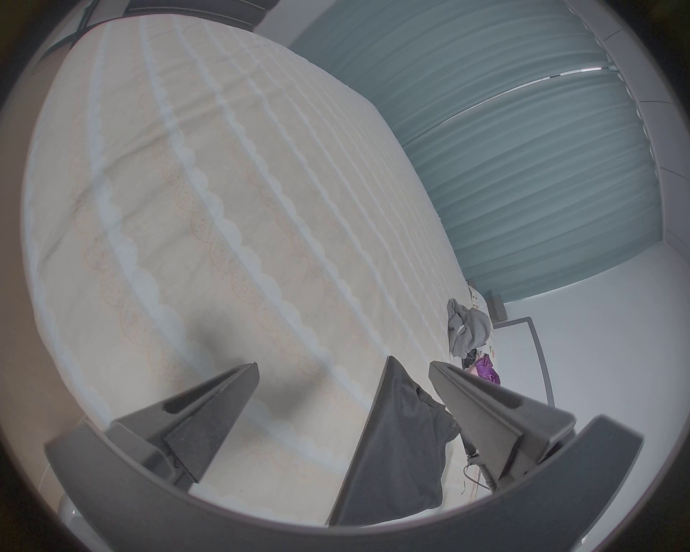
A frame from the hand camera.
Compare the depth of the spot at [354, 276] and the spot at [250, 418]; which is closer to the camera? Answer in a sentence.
The nearer one is the spot at [250, 418].
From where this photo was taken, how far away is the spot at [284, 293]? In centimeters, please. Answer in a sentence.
It's 16.0 cm away.
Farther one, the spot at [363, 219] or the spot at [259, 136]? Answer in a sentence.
It's the spot at [363, 219].
